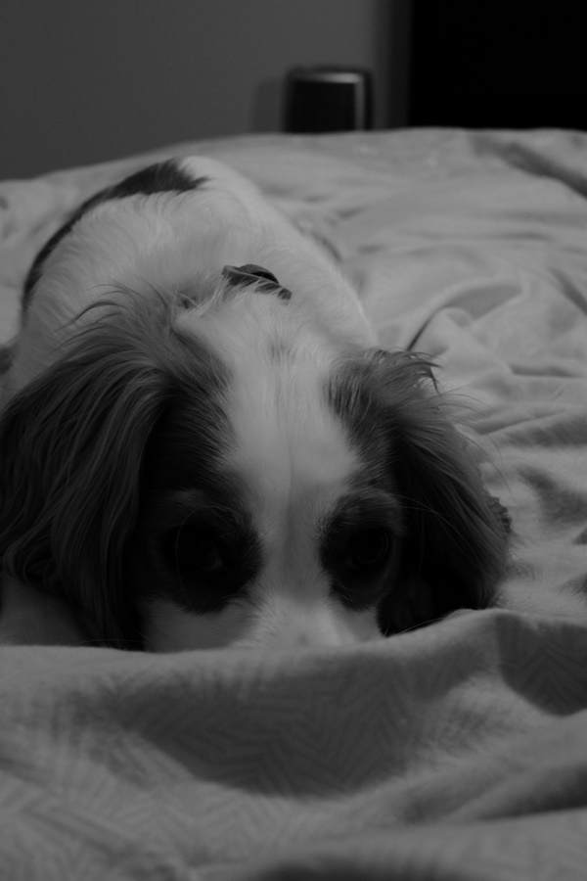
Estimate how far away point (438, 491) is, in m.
0.432
